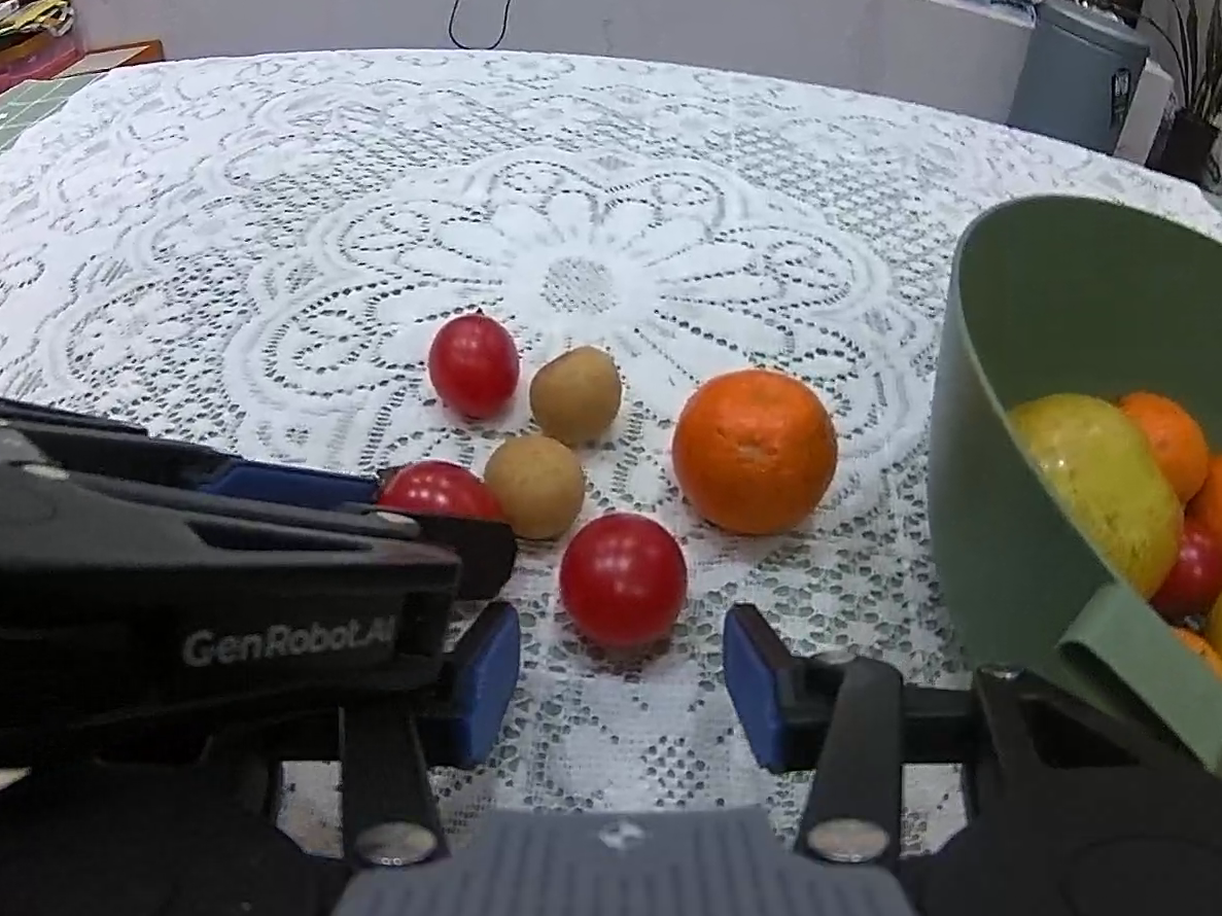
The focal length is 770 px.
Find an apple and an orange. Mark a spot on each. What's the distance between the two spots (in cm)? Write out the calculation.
Apple: at (1198, 573), depth: about 17.4 cm
Orange: at (752, 453), depth: about 18.7 cm
Difference across the image: about 13.8 cm
Depth difference = 18.7 - 17.4 = 1.3 cm
Distance = sqrt(difference across the image^2 + depth difference^2) = sqrt(13.8^2 + 1.3^2) = 13.9 cm
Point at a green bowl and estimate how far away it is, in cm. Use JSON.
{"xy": [1067, 294], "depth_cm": 21.5}
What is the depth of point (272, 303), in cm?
26.9
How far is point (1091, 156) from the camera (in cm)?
46.3
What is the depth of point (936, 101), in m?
1.496
